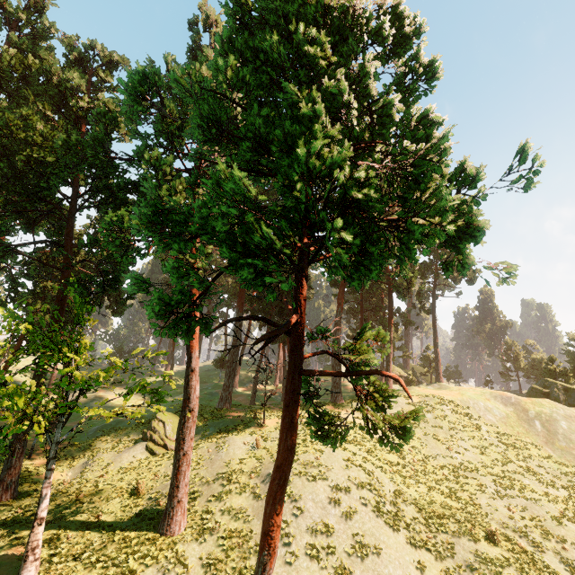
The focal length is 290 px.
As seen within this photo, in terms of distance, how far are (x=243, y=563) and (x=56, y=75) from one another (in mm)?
32371

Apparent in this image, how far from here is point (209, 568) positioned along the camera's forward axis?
12812mm

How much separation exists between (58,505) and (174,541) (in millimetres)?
8594

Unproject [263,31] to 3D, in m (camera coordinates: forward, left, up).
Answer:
(8.76, 0.73, 7.79)

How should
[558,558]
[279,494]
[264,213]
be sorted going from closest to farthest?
[264,213]
[279,494]
[558,558]

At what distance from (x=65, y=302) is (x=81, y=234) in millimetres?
17002

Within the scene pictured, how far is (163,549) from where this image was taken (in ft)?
43.2

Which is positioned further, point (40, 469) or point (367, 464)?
point (40, 469)

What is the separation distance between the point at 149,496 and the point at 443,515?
718 inches

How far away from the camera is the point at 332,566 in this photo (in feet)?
44.3

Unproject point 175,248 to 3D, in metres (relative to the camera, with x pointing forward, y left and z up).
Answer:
(5.68, 2.21, 0.77)

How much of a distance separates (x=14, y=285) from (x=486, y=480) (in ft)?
139

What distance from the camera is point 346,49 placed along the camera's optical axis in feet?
23.0

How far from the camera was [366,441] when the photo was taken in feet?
75.4

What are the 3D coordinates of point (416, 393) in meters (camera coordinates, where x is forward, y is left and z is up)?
(35.59, -15.96, -13.18)

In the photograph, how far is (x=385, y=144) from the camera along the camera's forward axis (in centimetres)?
550

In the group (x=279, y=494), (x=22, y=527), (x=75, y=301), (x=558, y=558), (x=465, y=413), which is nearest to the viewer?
(x=279, y=494)

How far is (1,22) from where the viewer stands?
21.1m

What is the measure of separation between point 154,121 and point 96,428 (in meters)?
32.4

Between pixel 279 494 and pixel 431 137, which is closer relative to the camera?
pixel 431 137

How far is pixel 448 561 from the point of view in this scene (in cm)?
1545

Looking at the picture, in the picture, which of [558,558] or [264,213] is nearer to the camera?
[264,213]

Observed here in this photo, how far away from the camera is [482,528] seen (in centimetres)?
1761
